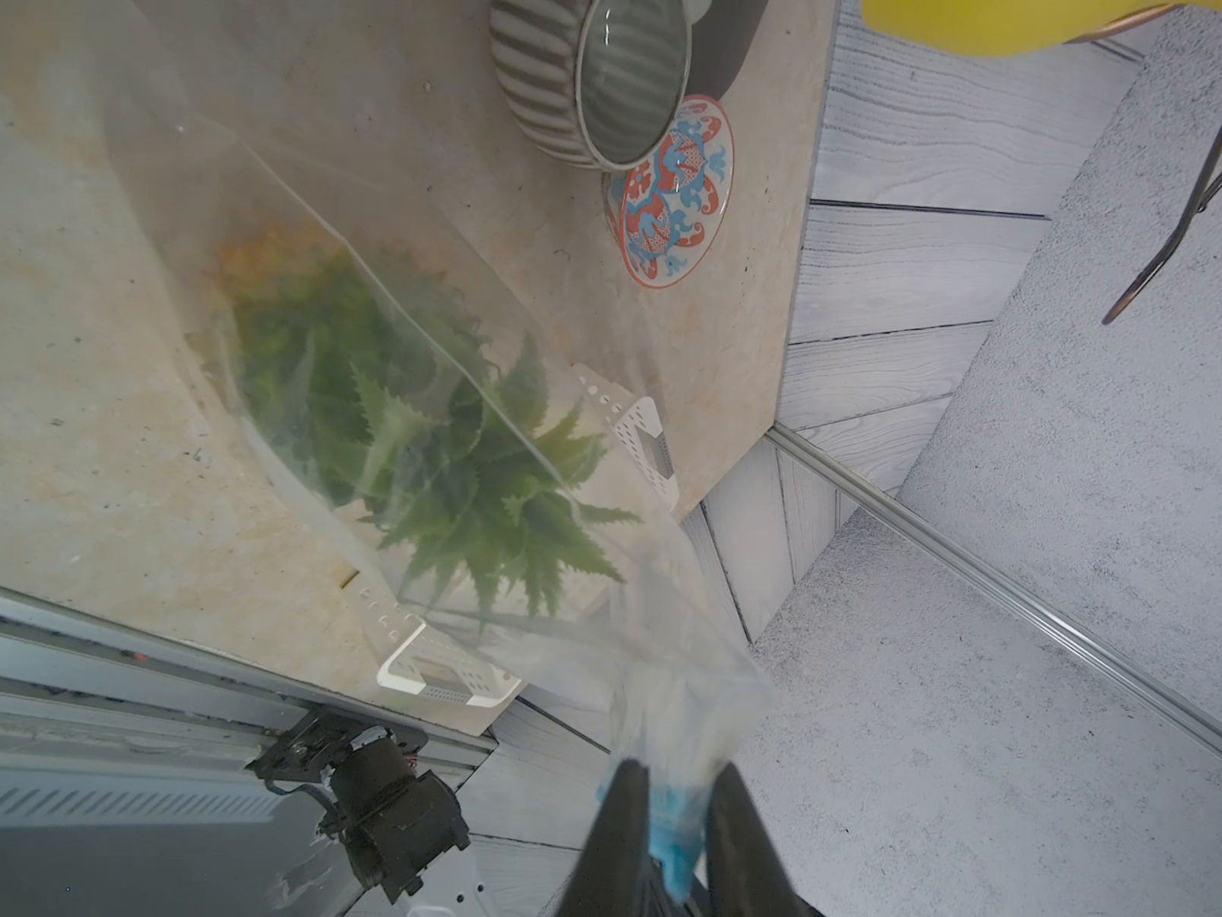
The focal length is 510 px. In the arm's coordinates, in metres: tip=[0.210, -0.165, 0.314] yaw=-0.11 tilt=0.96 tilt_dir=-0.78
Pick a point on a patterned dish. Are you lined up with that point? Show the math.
Patterned dish: pixel (674, 196)
Where the gripper would land if lowered vertically: (100, 176)
Gap right in the picture ≈ 0.284 m
Gap up in the picture ≈ -0.109 m
Picture right, in the arm's axes = (cos(yaw), sin(yaw)) = (cos(-0.11), sin(-0.11)) = (0.994, -0.110)
Picture up, in the arm's axes = (-sin(yaw), cos(yaw)) = (0.110, 0.994)
Move = gap right × picture right + gap up × picture up = 0.284 × (0.994, -0.110) + (-0.109) × (0.110, 0.994) = (0.270, -0.140) m
Target = tip + move = (0.210, -0.165) + (0.270, -0.140) = (0.480, -0.305) m
Length of the move = √(0.270² + (-0.140)²) = 0.304 m
Lined up (within 0.02 m)? 0.304 ≥ 0.02, so no
